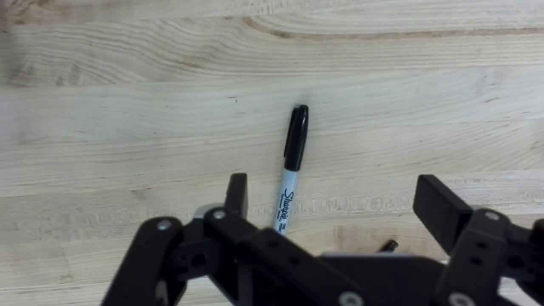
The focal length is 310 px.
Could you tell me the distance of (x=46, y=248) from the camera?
0.263 m

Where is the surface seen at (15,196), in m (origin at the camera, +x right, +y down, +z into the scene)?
(-0.205, 0.033, 0.249)

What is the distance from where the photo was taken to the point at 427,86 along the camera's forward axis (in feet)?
0.771

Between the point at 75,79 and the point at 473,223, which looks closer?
the point at 473,223

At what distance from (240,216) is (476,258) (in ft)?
0.244

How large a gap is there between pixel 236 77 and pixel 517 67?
0.209 meters

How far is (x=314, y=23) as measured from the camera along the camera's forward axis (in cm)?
22.0

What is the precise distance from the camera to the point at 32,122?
0.233 meters

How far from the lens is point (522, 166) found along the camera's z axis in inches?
10.11

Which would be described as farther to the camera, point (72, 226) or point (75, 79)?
point (72, 226)

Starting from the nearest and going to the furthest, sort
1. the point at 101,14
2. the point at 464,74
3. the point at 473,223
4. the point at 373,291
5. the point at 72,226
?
the point at 373,291, the point at 473,223, the point at 101,14, the point at 464,74, the point at 72,226

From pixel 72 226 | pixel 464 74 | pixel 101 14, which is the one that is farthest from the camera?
pixel 72 226

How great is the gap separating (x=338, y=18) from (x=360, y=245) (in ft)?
0.610

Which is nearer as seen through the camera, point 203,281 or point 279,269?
point 279,269

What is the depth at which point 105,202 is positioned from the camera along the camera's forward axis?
0.253m

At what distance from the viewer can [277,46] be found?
0.733 ft

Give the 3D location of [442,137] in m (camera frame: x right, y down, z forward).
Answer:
(0.134, -0.013, 0.247)

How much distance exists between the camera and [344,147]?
0.809ft

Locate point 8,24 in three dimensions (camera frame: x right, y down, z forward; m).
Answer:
(-0.181, -0.089, 0.213)

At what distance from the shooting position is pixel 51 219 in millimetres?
256

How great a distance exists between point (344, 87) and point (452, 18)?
88 millimetres

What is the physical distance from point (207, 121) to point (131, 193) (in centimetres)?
8.7

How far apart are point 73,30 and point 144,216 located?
0.146 metres
